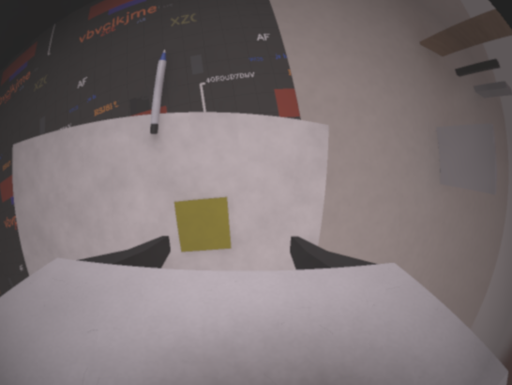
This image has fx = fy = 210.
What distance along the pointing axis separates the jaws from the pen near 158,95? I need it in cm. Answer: 12.3 cm.
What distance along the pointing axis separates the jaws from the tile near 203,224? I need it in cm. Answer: 12.8 cm.
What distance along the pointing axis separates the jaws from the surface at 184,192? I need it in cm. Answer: 13.1 cm.
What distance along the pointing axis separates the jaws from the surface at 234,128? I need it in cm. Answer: 14.0 cm.
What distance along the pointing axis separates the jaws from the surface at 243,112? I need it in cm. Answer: 14.2 cm.
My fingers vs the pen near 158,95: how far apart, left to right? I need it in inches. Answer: Left by 3.9 in.
